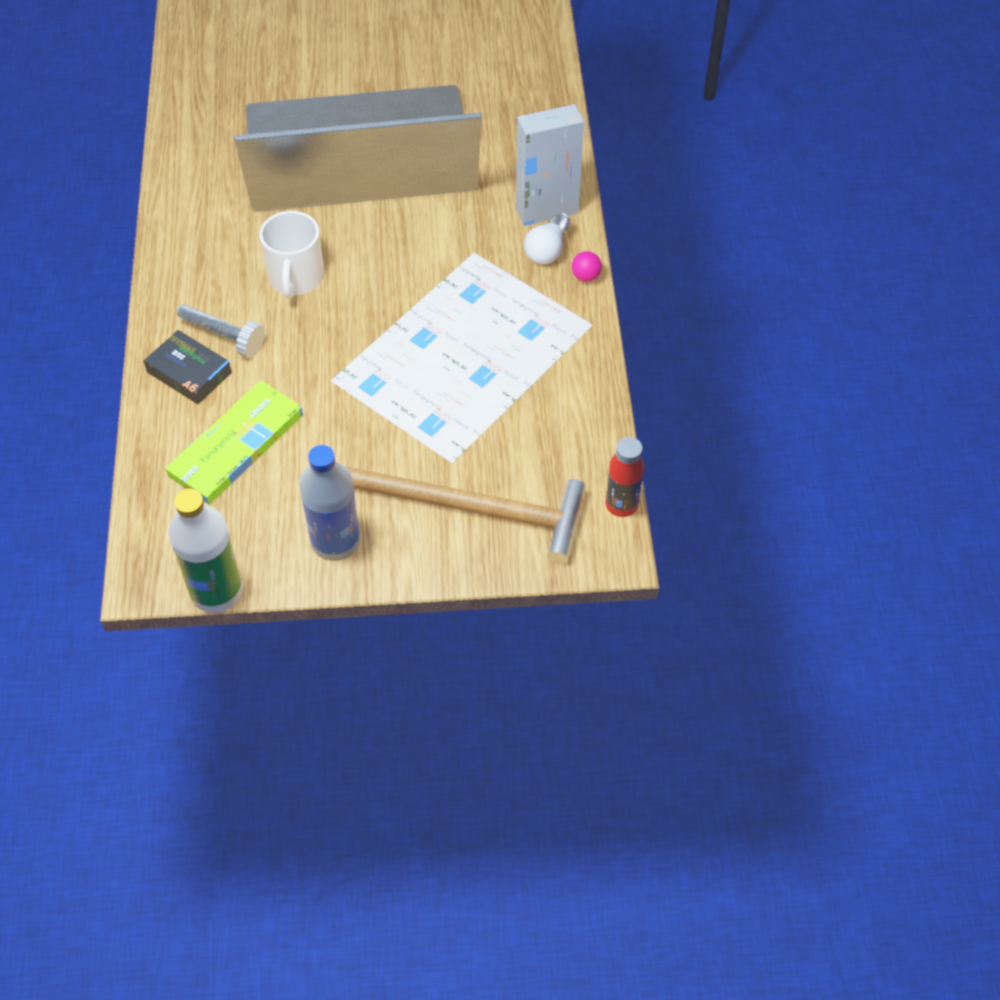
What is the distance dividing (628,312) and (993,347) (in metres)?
0.76

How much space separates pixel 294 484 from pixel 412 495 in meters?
0.15

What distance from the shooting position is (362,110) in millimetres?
2225

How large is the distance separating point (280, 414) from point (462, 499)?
0.27 metres

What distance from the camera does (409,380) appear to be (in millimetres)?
1952

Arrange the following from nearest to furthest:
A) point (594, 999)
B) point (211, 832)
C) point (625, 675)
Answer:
point (594, 999) < point (211, 832) < point (625, 675)

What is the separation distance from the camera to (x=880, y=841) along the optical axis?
8.031 feet

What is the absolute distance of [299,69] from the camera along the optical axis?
229.4 cm

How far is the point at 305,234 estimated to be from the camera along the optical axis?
2.04 metres

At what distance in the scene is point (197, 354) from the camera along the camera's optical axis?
1940 millimetres

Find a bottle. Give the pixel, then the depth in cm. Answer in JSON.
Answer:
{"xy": [204, 554], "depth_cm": 164.8}

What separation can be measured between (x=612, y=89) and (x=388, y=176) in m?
1.55

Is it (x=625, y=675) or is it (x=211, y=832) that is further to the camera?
(x=625, y=675)

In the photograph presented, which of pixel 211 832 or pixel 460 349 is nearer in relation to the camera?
pixel 460 349

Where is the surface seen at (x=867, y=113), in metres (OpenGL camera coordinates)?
(0.859, 0.903, -3.431)

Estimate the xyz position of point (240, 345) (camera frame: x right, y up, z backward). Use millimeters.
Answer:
(-343, 204, -1941)

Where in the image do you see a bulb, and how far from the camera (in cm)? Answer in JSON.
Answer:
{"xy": [547, 239], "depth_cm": 202.7}

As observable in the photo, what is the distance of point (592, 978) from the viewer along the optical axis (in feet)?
7.61

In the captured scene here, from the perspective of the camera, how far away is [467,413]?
1.92 metres
